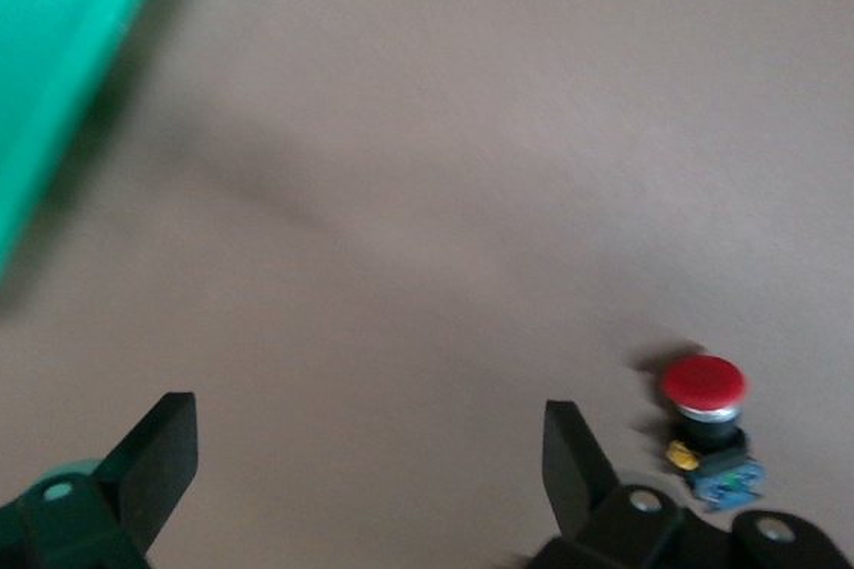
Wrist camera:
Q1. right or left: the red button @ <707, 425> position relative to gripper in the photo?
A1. Right

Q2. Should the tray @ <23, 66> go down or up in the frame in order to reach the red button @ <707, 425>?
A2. Down

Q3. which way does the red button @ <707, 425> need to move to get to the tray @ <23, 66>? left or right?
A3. Left

